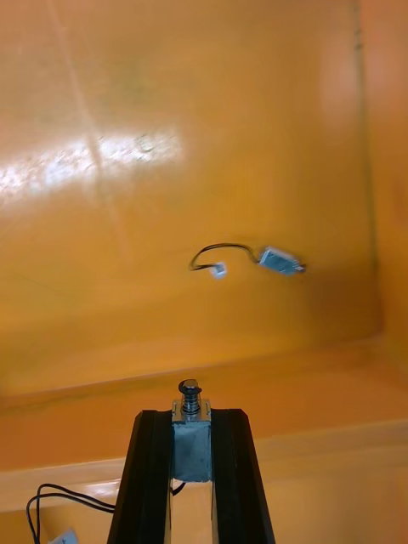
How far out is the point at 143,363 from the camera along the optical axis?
237 millimetres

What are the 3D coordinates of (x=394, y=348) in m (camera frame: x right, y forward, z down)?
(0.124, 0.207, 0.053)

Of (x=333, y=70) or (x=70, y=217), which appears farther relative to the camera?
(x=70, y=217)

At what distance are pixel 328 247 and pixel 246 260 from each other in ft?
0.16

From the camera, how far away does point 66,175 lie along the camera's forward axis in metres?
0.20

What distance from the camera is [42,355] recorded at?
0.24m

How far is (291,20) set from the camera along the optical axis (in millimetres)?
169

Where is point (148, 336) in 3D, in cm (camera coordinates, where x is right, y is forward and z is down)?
(-3.3, 23.0, 5.0)

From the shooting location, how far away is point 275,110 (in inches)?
7.17

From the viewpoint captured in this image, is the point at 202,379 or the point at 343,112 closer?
the point at 343,112

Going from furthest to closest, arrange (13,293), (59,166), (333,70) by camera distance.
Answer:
1. (13,293)
2. (59,166)
3. (333,70)

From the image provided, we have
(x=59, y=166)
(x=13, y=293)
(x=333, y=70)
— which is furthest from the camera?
(x=13, y=293)

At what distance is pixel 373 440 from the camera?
16.8 cm

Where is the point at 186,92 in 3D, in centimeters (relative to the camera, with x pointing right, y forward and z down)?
(-0.5, 18.2, -9.4)

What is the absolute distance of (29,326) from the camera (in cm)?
23.3

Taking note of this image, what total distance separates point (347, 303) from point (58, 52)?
225mm

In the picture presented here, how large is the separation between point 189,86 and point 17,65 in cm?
9.6

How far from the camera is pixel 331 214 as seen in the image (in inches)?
7.77

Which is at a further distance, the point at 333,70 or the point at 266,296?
the point at 266,296

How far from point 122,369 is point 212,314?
7.8cm

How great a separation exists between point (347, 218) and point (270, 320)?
0.263 feet

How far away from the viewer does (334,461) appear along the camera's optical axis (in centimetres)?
17.3

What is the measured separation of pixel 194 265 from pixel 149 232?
3.5 centimetres
